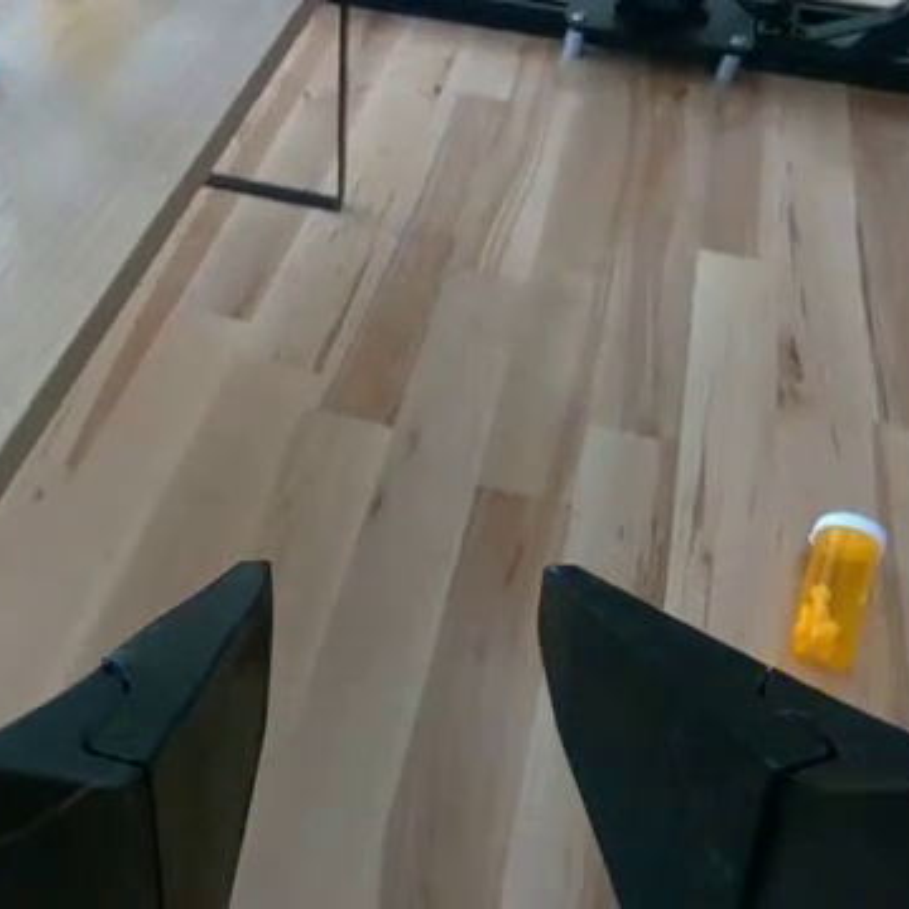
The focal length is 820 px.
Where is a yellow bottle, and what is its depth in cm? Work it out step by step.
Location: (849, 534)
Edges: (817, 662), (854, 513)
Apparent size = √((854 − 817)² + (662 − 513)²) = 154 px
True size ≈ 6.6 cm
Distance from the camera = focal length × true size ÷ apparent size = 820 × 6.6 ÷ 154 = 35.1 cm
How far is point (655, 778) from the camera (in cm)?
7.7
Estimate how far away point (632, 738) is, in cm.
8.1
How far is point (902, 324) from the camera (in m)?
0.432
